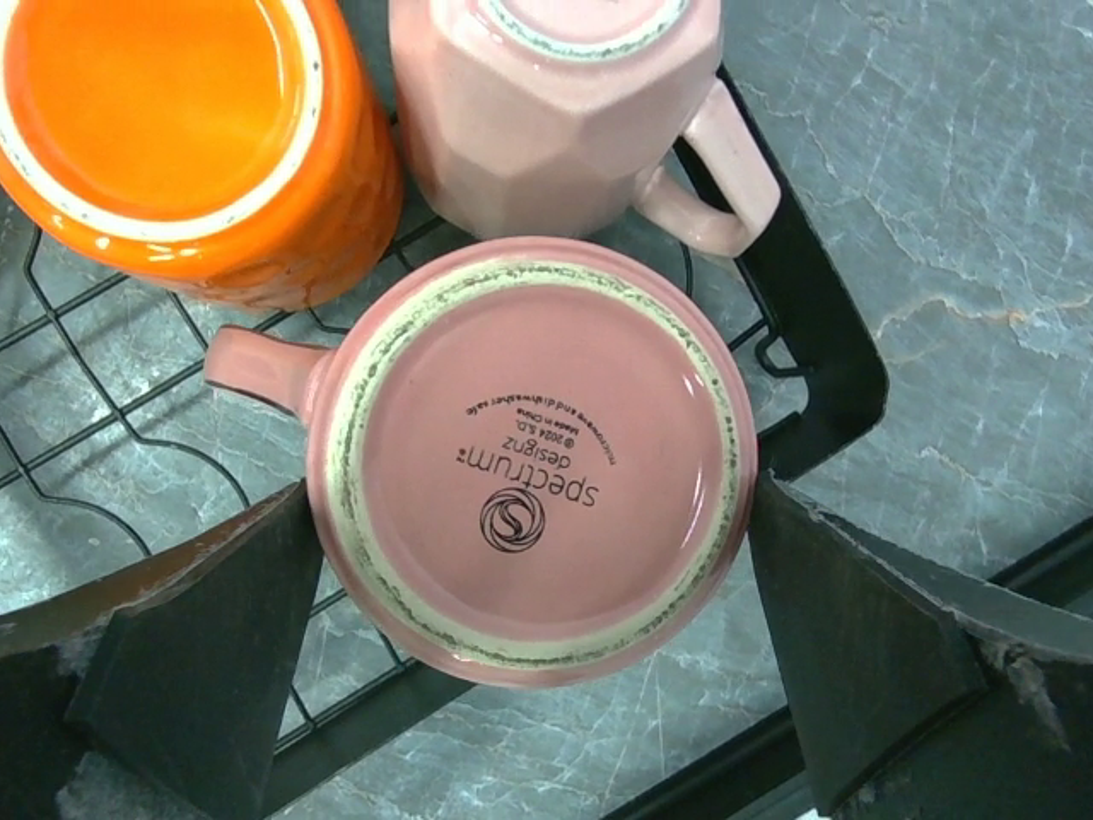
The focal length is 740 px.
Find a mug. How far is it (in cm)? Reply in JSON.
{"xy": [523, 410], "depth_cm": 13.1}
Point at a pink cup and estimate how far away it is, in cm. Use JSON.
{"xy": [554, 89], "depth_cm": 14.1}
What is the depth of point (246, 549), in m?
0.110
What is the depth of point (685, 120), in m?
0.166
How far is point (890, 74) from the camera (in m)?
0.290
